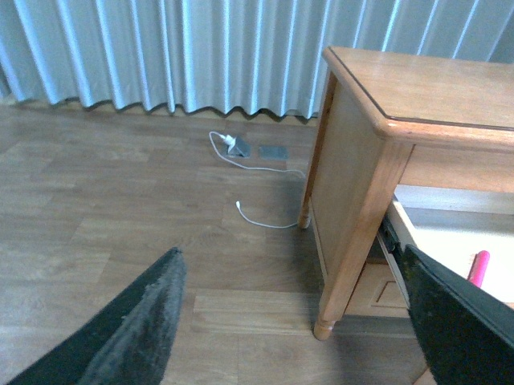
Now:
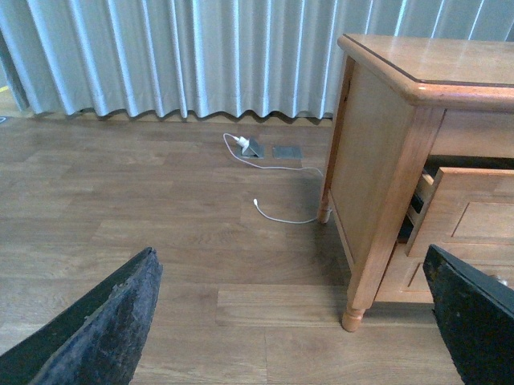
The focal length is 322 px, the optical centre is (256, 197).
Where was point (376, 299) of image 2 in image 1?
[346, 312]
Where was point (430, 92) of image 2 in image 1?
[399, 129]
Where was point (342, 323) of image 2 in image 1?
[314, 332]
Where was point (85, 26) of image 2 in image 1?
[70, 14]
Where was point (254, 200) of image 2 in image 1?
[237, 202]
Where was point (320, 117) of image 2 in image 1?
[308, 117]
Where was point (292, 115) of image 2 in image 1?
[281, 114]
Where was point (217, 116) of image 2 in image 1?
[205, 111]
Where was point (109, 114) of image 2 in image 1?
[95, 104]
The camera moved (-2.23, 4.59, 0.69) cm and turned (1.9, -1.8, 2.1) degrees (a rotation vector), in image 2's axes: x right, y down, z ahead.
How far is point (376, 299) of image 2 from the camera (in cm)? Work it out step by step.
In image 1: (346, 312)
Lens distortion: small
Corrected for the turn = (346, 312) rotated by (-1.9, 1.8, -2.1) degrees = (363, 322)
Shift in y = 322 - 299 = 23 px
Pixels from centre = 322 - 197 = 125 px
Depth = (focal length · move down - pixels from centre · move ahead) / shift = (322 · 4.59 - 125 · 0.69) / 23 = (1477.98 - 86.25) / 23 = 1391.73 / 23 = 60.5 cm
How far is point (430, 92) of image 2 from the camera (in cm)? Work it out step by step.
In image 1: (399, 129)
Lens distortion: small
Corrected for the turn = (399, 129) rotated by (-1.9, 1.8, -2.1) degrees = (408, 134)
Shift in y = 134 - 92 = 42 px
Pixels from centre = 134 - 197 = -63 px
Depth = (focal length · move down - pixels from centre · move ahead) / shift = (322 · 4.59 - (-63) · 0.69) / 42 = (1477.98 - (-43.47)) / 42 = 1521.45 / 42 = 36.2 cm
